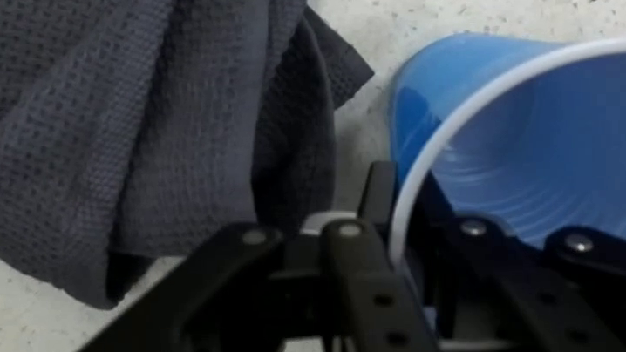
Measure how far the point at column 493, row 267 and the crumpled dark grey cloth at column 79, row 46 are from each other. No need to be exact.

roughly 16 cm

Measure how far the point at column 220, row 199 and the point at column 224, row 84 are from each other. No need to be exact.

roughly 4 cm

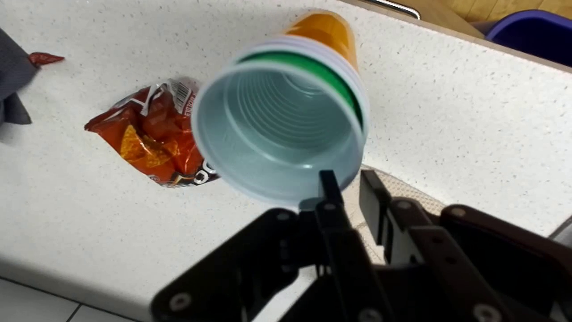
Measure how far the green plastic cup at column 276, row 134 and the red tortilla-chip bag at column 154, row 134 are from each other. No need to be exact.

roughly 13 cm

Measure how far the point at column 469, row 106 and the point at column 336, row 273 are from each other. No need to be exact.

roughly 27 cm

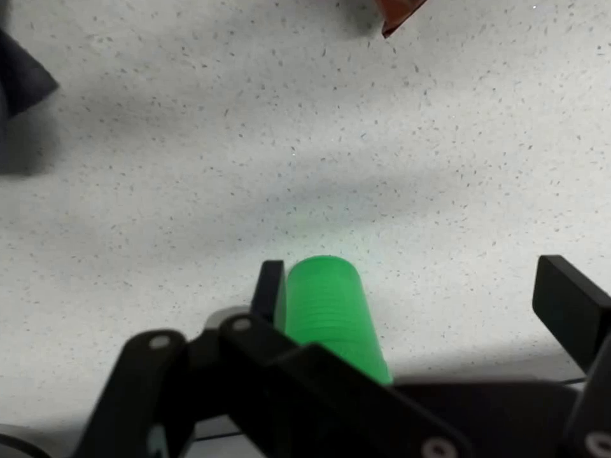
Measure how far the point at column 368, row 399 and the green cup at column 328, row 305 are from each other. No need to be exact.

roughly 23 cm

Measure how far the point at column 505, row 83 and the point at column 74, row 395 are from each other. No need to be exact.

roughly 48 cm

